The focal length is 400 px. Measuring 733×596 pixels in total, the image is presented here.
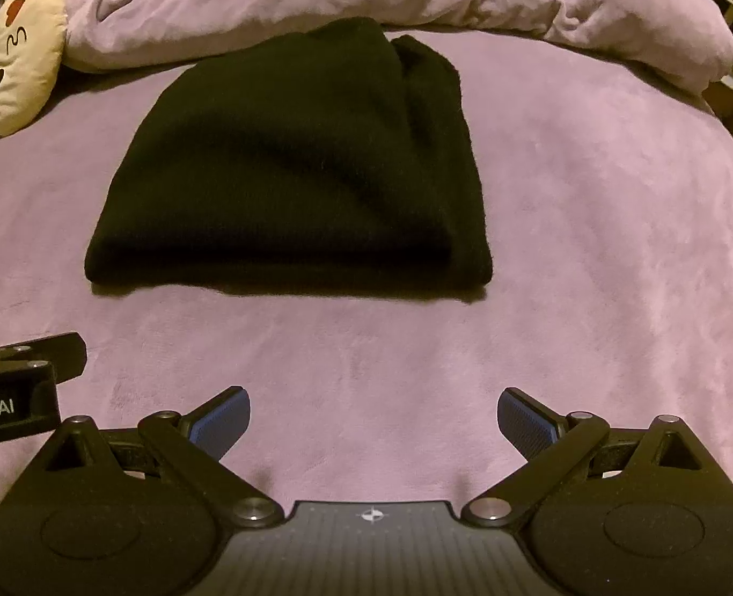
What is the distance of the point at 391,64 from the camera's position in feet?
0.956

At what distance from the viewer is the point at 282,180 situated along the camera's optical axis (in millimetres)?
242

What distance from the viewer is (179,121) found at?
25.5 centimetres

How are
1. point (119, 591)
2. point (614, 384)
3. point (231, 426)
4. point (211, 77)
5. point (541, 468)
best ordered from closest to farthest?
1. point (119, 591)
2. point (541, 468)
3. point (231, 426)
4. point (614, 384)
5. point (211, 77)

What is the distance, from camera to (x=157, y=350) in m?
0.233

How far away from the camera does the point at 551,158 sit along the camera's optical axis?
32.5cm

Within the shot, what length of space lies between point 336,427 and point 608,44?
65.0 centimetres

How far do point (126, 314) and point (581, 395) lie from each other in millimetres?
306

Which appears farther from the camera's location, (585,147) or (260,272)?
(585,147)

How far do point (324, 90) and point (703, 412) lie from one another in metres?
0.362

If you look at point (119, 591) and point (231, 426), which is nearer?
point (119, 591)

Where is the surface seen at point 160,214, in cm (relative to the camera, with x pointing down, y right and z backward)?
(-5.5, -13.5, -23.4)

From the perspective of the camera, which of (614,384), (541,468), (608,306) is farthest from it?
(608,306)

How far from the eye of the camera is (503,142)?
337 millimetres

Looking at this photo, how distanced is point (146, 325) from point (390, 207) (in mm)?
178

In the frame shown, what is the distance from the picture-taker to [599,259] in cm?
26.6

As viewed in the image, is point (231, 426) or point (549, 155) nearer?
point (231, 426)

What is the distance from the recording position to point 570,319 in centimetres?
24.1

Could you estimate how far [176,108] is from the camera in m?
0.276

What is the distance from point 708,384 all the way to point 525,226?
188mm

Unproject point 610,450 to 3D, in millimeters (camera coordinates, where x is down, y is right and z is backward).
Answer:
(36, 57, -76)

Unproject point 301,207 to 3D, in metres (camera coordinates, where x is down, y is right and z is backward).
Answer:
(-0.055, -0.040, -0.238)

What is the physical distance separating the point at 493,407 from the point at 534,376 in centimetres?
3.3
